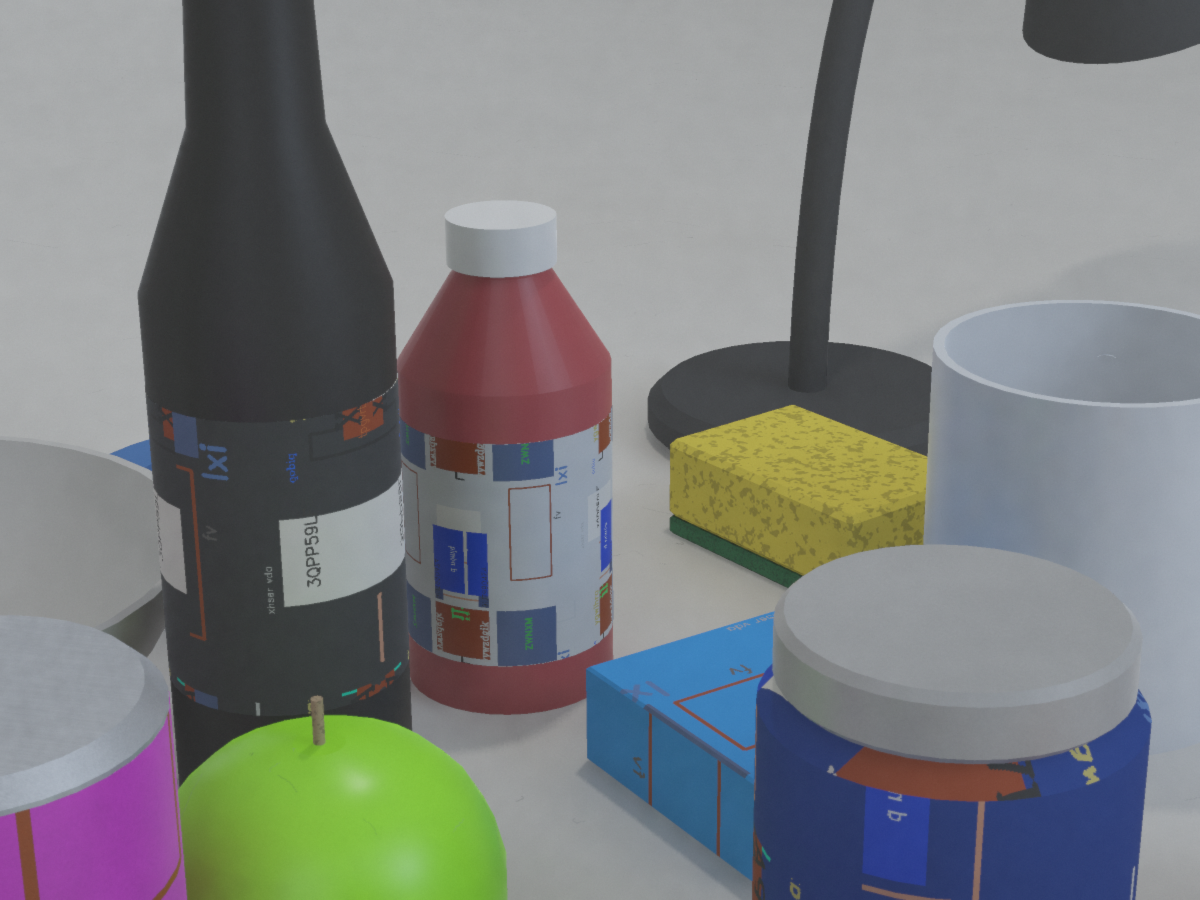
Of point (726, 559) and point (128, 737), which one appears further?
point (726, 559)

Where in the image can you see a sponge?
(794, 492)

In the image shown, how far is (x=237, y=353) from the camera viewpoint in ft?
1.65

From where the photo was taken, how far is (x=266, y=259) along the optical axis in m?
0.50

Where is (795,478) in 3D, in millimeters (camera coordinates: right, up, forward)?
(61, -9, 695)

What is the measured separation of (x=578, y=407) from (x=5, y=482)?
7.35 inches

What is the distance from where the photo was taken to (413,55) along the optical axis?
1.49 m

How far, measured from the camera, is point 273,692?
21.02 inches

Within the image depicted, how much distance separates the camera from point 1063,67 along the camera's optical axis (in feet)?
4.73

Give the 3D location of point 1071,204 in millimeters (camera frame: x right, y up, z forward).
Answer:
(237, 123, 1124)

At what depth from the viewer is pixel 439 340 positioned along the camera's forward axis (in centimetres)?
59.6

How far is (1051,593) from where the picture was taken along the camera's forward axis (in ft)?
1.50

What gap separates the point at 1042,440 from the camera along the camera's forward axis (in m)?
0.57

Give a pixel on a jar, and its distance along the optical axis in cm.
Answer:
(949, 732), 41.7 cm

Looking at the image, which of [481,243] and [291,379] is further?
[481,243]

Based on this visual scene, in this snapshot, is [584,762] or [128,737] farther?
[584,762]

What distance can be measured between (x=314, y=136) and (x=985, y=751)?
0.21m

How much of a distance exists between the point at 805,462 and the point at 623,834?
0.18 metres

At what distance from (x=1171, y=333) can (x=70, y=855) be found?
0.37 m
